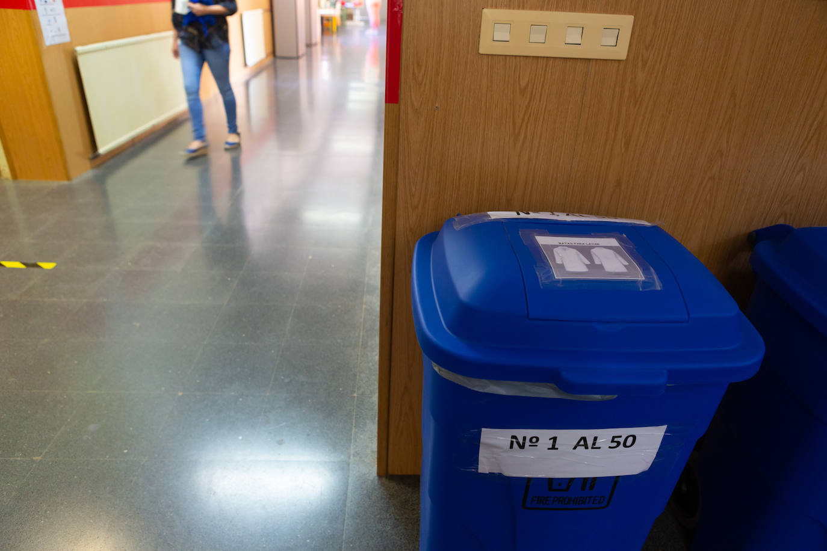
Query: Find which of the blue bin lid at (575, 316) and the beige light switch plate lies farther from the camera. Return JSON.
Result: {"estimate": "beige light switch plate"}
Query: Find which of the white label on bin at (570, 451) and point (766, 91) lies farther from the camera. Return JSON.
Result: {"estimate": "point (766, 91)"}
Query: Can you tell how far point (569, 296) is from the camera? Report lengths in centimetres. Return JSON.
Result: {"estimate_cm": 109.5}
Query: How far is point (483, 375) to the beige light switch plate at (554, 33)? Report lengths in centimetres. Return JSON.
Result: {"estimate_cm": 67.3}
